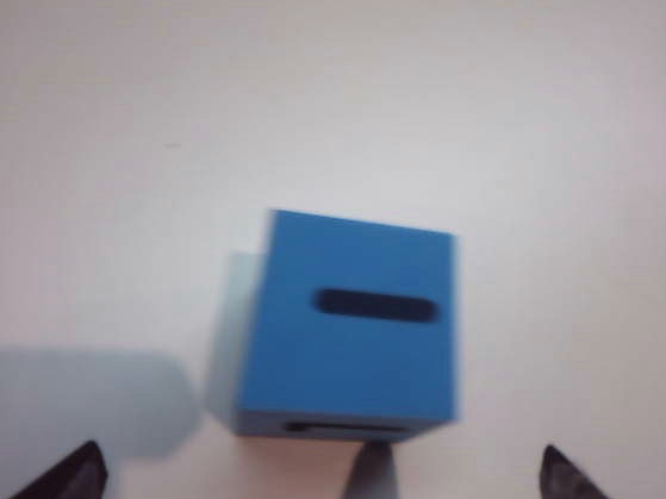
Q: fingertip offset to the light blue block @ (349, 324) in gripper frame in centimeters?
0.3 to the right, 0.1 up, 3.9 forward
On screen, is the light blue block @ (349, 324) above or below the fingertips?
above
